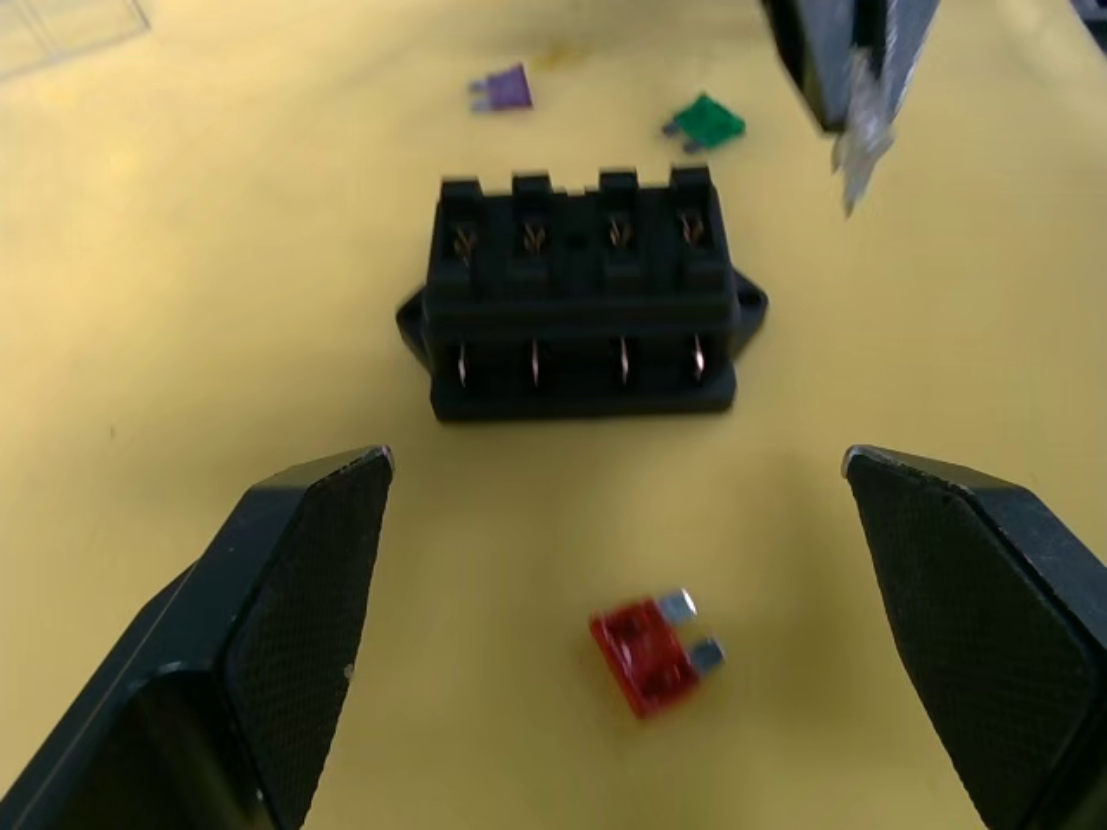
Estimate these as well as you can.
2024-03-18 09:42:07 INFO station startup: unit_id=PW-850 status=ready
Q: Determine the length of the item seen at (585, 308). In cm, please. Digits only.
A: 7.8
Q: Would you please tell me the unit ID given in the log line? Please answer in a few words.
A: PW-850
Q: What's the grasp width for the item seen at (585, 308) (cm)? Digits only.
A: 4.8
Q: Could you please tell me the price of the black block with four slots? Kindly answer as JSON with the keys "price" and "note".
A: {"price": null, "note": "The price can't be told from the photo."}
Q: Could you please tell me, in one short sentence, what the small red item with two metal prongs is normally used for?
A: It is a blade fuse, normally used to protect an electrical circuit from too much current.
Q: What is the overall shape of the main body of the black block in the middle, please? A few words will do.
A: Roughly a rectangular block
